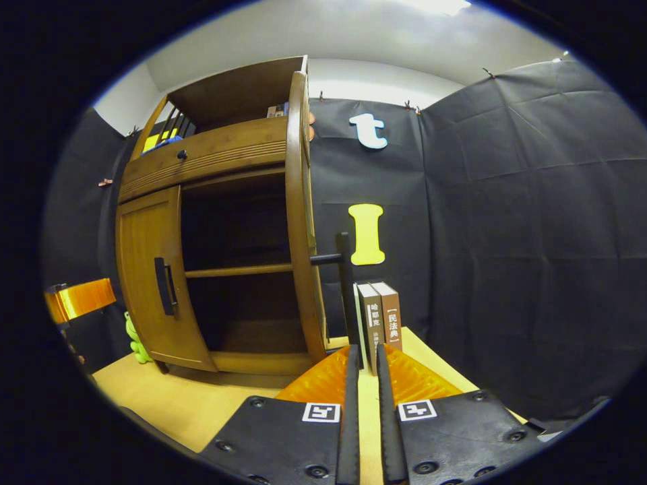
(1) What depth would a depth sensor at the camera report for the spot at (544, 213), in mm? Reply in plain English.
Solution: Estimated at 458 mm.
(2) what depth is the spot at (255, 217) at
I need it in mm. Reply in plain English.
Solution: That's 822 mm.
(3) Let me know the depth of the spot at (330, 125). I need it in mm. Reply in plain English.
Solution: 1055 mm or so.
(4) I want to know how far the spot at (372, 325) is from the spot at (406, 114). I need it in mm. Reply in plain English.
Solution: About 1404 mm apart.
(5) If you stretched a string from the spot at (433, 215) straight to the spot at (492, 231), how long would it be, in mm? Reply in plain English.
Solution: It's about 369 mm.
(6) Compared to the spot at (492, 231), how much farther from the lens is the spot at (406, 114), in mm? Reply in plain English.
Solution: By about 403 mm.
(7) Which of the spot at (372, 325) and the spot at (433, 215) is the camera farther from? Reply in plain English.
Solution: The spot at (433, 215), it's more distant.
